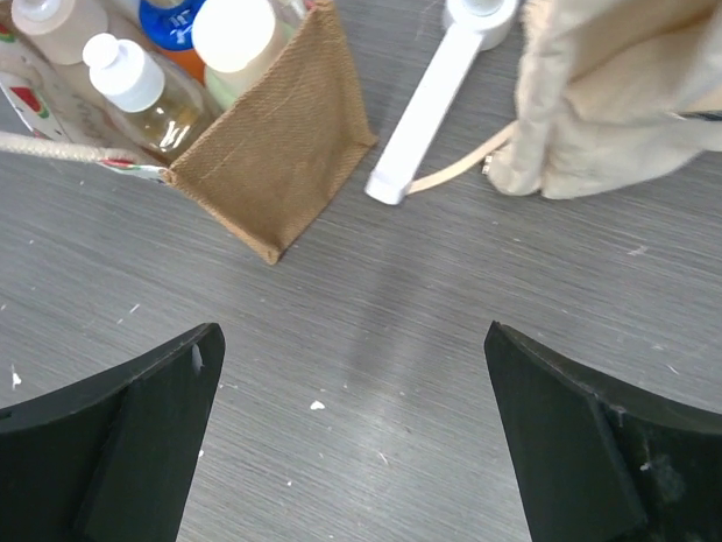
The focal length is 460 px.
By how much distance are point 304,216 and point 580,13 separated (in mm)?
251

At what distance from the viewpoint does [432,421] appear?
34.4 centimetres

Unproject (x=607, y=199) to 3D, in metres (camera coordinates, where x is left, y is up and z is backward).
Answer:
(-0.191, 0.055, -0.354)

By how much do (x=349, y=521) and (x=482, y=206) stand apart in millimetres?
264

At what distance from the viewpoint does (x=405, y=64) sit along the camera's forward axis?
402 mm

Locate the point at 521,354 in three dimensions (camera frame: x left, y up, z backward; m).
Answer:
(-0.042, -0.022, -0.118)

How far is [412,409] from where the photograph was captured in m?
0.35

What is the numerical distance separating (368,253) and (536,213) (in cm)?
13.6

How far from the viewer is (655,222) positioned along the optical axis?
0.34 metres

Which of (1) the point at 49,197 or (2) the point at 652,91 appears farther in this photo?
(1) the point at 49,197

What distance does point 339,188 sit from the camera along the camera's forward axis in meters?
0.39

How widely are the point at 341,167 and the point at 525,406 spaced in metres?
0.30

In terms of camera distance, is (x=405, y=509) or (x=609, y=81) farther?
(x=405, y=509)

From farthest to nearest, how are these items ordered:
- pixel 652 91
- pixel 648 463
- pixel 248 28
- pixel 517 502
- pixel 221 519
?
pixel 221 519, pixel 517 502, pixel 248 28, pixel 652 91, pixel 648 463

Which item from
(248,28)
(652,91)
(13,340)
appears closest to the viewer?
(652,91)

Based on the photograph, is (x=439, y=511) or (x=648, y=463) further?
(x=439, y=511)

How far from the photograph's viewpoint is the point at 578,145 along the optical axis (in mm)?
257

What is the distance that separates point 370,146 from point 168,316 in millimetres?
227

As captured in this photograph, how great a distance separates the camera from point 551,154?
0.915ft

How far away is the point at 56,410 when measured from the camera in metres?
0.08

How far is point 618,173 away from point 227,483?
360 mm

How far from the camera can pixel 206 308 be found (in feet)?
1.27

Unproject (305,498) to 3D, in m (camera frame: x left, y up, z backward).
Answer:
(0.043, -0.175, -0.347)
